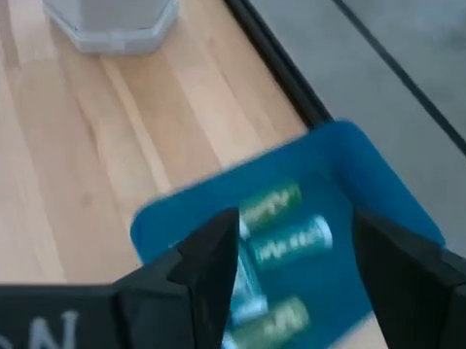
Lateral offset direction of the blue bin seen at 369,179 relative to the TCP: left or right?
A: right
B: left
-> A
Would the hand remain short of the blue bin seen at 369,179 following a 4in forward move along its axis?
A: Yes
B: No
-> A
